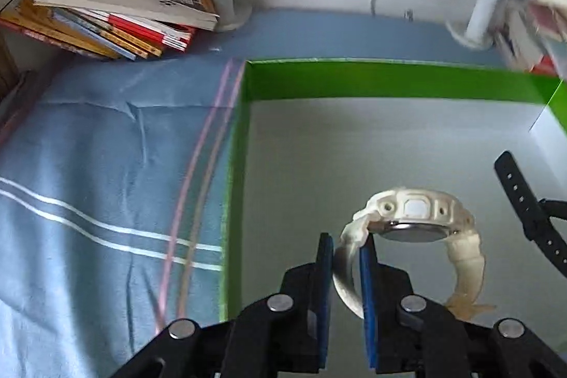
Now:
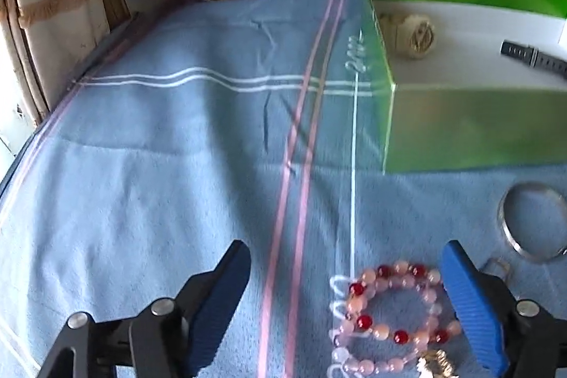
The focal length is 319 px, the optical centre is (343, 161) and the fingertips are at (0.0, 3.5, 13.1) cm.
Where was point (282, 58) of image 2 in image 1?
[150, 193]
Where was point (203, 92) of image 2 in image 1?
[64, 244]
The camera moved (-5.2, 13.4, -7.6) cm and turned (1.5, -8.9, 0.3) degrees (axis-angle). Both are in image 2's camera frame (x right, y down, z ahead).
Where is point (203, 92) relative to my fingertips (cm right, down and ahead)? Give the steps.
Same point in image 1: (64, 244)
Lens distortion: too large to triangulate
Depth ≈ 26.8 cm
Right of the camera ≈ -12.9 cm
Down from the camera ≈ -6.3 cm
Offset = (right, down, depth) − fingertips = (-12.9, -6.3, 26.8) − (0.0, 3.5, 13.1) = (-12.9, -9.8, 13.7) cm
Would closing now pinch that exact spot? no
